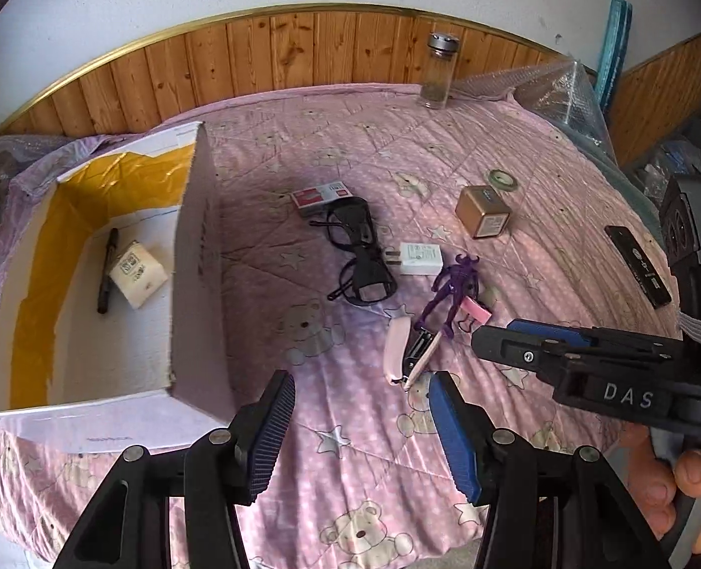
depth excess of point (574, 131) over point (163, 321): 40.7 cm
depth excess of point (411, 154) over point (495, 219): 12.6 cm
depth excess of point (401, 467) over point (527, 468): 14.9 cm
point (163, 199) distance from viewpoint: 34.6 cm
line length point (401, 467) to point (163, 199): 41.1 cm
